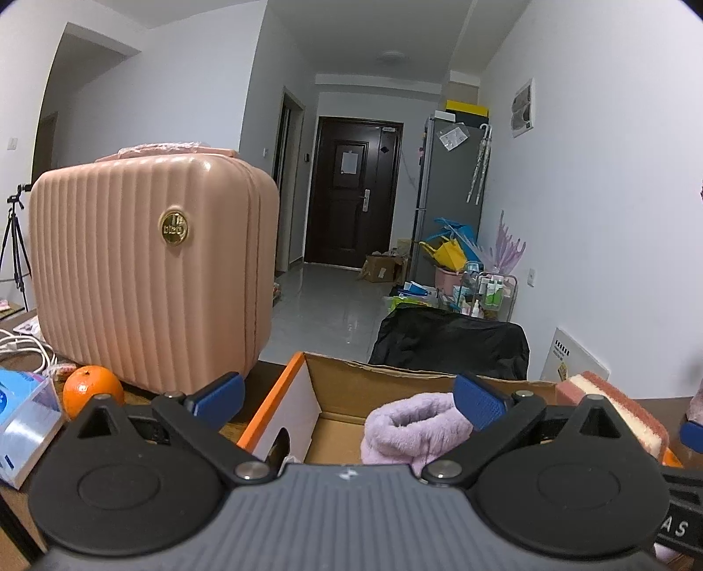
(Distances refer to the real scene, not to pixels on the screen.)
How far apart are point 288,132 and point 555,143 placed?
3045 mm

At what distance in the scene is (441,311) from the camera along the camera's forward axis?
3.478 feet

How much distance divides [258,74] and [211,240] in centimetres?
274.5

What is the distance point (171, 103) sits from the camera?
2.17m

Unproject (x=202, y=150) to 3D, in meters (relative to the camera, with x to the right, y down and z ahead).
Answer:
(-0.152, -0.148, 0.292)

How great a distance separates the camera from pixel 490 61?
2.31m

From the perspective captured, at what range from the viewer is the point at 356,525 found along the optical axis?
4.4cm

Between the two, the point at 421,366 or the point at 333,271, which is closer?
the point at 421,366

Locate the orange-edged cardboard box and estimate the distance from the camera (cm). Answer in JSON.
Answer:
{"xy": [281, 395], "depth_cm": 22.7}

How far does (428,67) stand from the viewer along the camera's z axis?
311.0 cm

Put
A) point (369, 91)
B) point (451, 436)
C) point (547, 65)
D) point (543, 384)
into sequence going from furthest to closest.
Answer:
1. point (369, 91)
2. point (547, 65)
3. point (543, 384)
4. point (451, 436)

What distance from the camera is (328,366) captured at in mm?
293

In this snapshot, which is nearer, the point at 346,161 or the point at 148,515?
the point at 148,515

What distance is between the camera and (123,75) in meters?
2.12

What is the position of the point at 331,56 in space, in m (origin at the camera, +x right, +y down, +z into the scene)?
(-0.215, -2.811, 3.153)

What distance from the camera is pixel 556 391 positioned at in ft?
0.65

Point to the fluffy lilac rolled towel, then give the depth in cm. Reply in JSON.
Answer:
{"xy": [413, 428], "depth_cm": 22.7}

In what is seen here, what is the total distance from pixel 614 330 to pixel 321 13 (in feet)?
10.38

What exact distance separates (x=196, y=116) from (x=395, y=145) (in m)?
2.79
